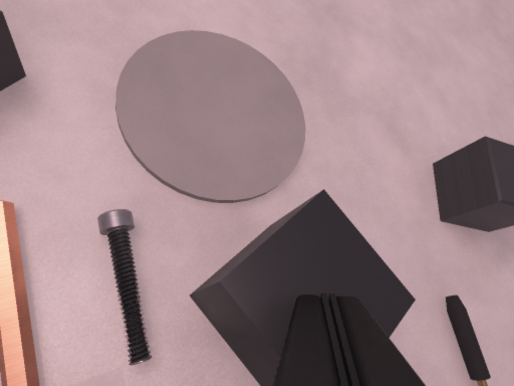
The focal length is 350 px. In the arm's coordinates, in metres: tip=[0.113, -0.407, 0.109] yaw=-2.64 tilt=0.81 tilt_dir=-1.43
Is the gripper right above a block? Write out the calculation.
Block: pixel (293, 270)
Spot straight below the gripper: (310, 308)
Gap right in the picture ≈ -0.006 m
Gap up in the picture ≈ 0.010 m
Picture right, in the arm's axes = (cos(yaw), sin(yaw)) = (cos(-2.64), sin(-2.64)) = (-0.877, -0.481)
Picture up, in the arm's axes = (-sin(yaw), cos(yaw)) = (0.481, -0.877)
Move = gap right × picture right + gap up × picture up = -0.006 × (-0.877, -0.481) + 0.010 × (0.481, -0.877) = (0.010, -0.006) m
Target = tip + move = (0.113, -0.407) + (0.010, -0.006) = (0.123, -0.413) m
Length of the move = √(0.010² + (-0.006)²) = 0.012 m
Lined up (within 0.02 m)? 0.012 < 0.02, so yes
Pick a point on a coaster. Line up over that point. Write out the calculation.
Coaster: pixel (210, 117)
Spot straight below the gripper: (310, 308)
Gap right in the picture ≈ -0.028 m
Gap up in the picture ≈ 0.086 m
Picture right, in the arm's axes = (cos(yaw), sin(yaw)) = (cos(-2.64), sin(-2.64)) = (-0.877, -0.481)
Picture up, in the arm's axes = (-sin(yaw), cos(yaw)) = (0.481, -0.877)
Move = gap right × picture right + gap up × picture up = -0.028 × (-0.877, -0.481) + 0.086 × (0.481, -0.877) = (0.066, -0.062) m
Target = tip + move = (0.113, -0.407) + (0.066, -0.062) = (0.179, -0.469) m
Length of the move = √(0.066² + (-0.062)²) = 0.091 m
Lined up before the move (within 0.02 m)? 0.091 ≥ 0.02, so no
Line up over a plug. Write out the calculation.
Plug: pixel (467, 341)
Spot straight below the gripper: (310, 308)
Gap right in the picture ≈ 0.107 m
Gap up in the picture ≈ -0.006 m
Picture right, in the arm's axes = (cos(yaw), sin(yaw)) = (cos(-2.64), sin(-2.64)) = (-0.877, -0.481)
Picture up, in the arm's axes = (-sin(yaw), cos(yaw)) = (0.481, -0.877)
Move = gap right × picture right + gap up × picture up = 0.107 × (-0.877, -0.481) + (-0.006) × (0.481, -0.877) = (-0.097, -0.046) m
Target = tip + move = (0.113, -0.407) + (-0.097, -0.046) = (0.016, -0.453) m
Length of the move = √((-0.097)² + (-0.046)²) = 0.107 m
Lined up before the move (within 0.02 m)? 0.107 ≥ 0.02, so no
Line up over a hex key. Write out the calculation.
Hex key: pixel (14, 309)
Spot straight below the gripper: (310, 308)
Gap right in the picture ≈ -0.084 m
Gap up in the picture ≈ -0.004 m
Picture right, in the arm's axes = (cos(yaw), sin(yaw)) = (cos(-2.64), sin(-2.64)) = (-0.877, -0.481)
Picture up, in the arm's axes = (-sin(yaw), cos(yaw)) = (0.481, -0.877)
Move = gap right × picture right + gap up × picture up = -0.084 × (-0.877, -0.481) + (-0.004) × (0.481, -0.877) = (0.072, 0.044) m
Target = tip + move = (0.113, -0.407) + (0.072, 0.044) = (0.185, -0.363) m
Length of the move = √(0.072² + 0.044²) = 0.084 m
Lined up before the move (within 0.02 m)? 0.084 ≥ 0.02, so no
